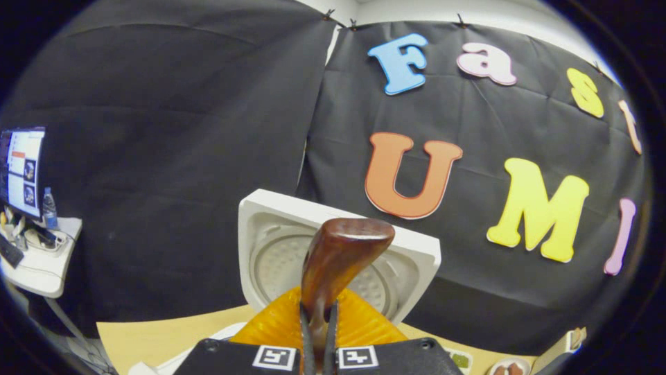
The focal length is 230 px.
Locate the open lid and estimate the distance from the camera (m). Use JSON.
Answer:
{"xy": [269, 215], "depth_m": 0.224}

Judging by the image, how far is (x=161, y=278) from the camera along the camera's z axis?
2.553ft

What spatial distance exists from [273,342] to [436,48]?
1.110 meters

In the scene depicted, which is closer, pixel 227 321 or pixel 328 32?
pixel 227 321

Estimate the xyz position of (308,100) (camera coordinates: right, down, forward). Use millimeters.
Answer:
(-94, -403, 835)

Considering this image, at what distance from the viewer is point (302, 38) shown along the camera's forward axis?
32.05 inches

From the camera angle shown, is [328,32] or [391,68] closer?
[391,68]

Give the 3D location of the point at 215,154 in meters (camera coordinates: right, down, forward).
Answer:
(-0.480, -0.163, 0.820)

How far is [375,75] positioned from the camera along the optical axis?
786mm

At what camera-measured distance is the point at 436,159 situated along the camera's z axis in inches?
26.63

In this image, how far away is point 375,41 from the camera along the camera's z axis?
786 mm

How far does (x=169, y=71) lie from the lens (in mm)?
701

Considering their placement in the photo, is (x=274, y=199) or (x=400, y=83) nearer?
(x=274, y=199)

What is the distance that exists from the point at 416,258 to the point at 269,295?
18.9 cm

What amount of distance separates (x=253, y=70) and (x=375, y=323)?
1.056 metres

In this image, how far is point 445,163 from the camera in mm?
664

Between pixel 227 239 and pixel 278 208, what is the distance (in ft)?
2.421

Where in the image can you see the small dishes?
[504,374]

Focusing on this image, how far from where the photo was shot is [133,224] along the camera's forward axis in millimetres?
695
